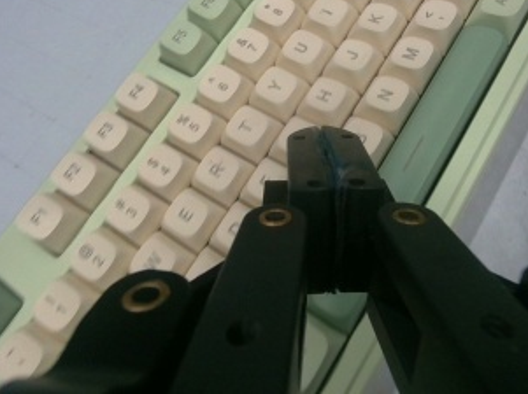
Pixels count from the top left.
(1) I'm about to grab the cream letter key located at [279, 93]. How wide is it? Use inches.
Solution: 0.7 in
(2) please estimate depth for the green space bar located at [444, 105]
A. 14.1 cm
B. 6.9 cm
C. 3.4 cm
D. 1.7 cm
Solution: A
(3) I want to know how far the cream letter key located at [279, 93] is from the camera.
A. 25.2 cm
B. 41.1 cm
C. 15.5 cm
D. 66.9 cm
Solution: C
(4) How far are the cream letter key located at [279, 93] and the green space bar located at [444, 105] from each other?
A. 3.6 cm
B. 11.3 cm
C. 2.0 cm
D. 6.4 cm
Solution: D
